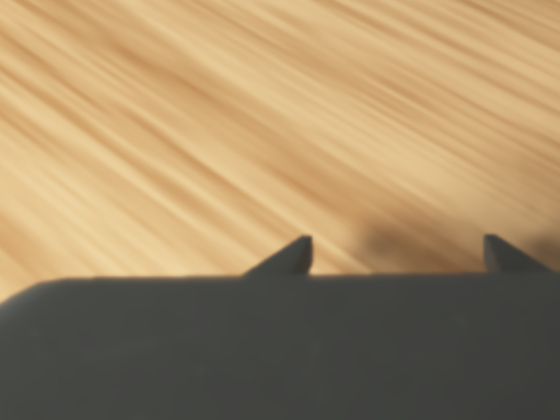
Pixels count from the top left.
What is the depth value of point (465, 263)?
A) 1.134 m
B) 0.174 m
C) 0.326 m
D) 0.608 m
B
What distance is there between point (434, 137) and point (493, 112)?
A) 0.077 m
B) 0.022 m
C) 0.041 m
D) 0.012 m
B
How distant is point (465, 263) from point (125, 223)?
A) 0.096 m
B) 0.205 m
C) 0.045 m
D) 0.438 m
A
